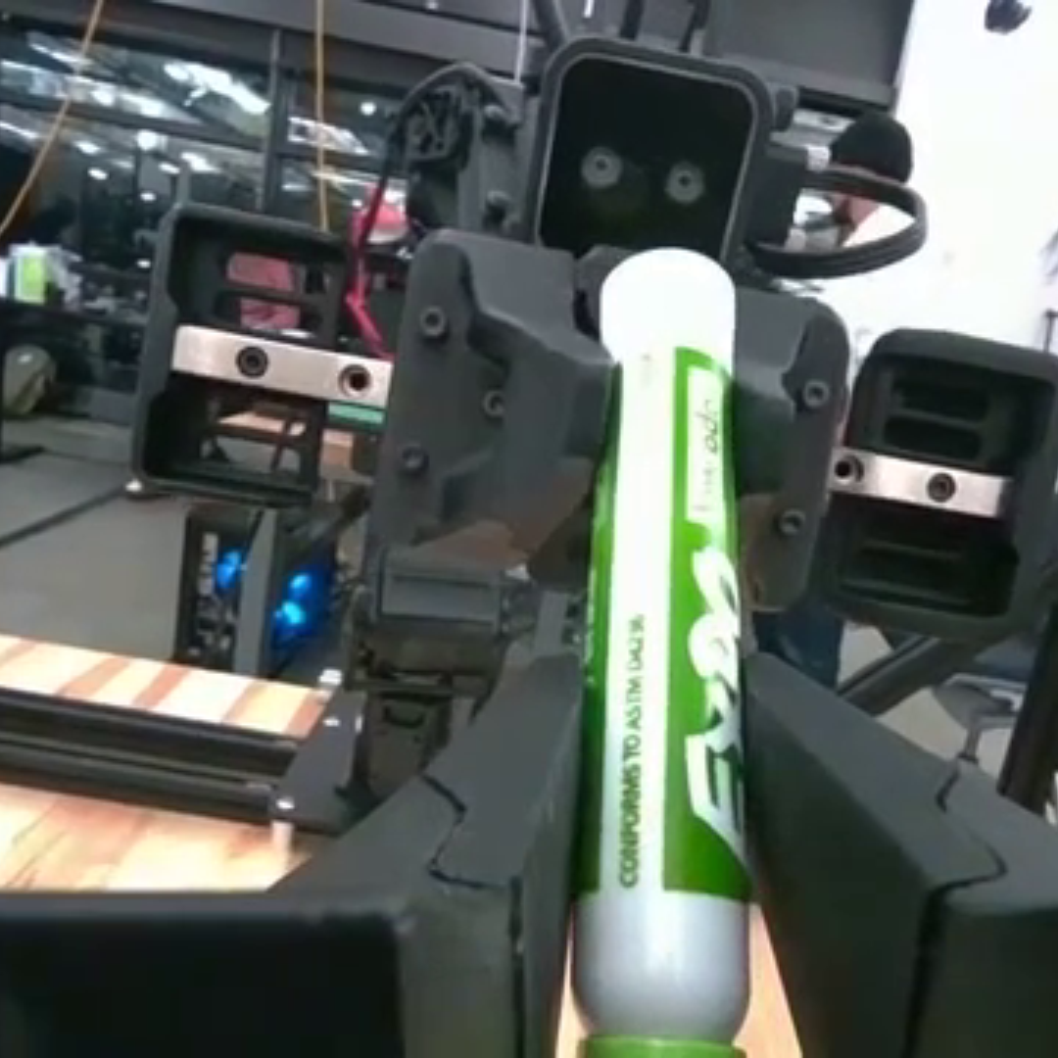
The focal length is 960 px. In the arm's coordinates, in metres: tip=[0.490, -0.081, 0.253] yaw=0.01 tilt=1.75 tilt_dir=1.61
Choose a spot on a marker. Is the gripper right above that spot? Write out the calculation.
Marker: pixel (656, 589)
Spot straight below the gripper: (664, 703)
Offset right in the picture ≈ -0.004 m
Offset up in the picture ≈ -0.006 m (as if seen from straight overhead; perspective puts the point's pixel above the landing spot)
Picture right, in the arm's axes = (cos(yaw), sin(yaw)) = (cos(0.01), sin(0.01)) = (1.000, 0.010)
Picture up, in the arm's axes = (-sin(yaw), cos(yaw)) = (-0.010, 1.000)
Move = offset right * picture right + offset up * picture up = -0.004 * (1.000, 0.010) + (-0.006) * (-0.010, 1.000) = (-0.004, -0.006) m
Target = tip + move = (0.490, -0.081) + (-0.004, -0.006) = (0.486, -0.087) m
Distance to move = sqrt((-0.004)^2 + (-0.006)^2) = 0.007 m
Lined up (within 0.02 m)? 0.007 < 0.02, so yes
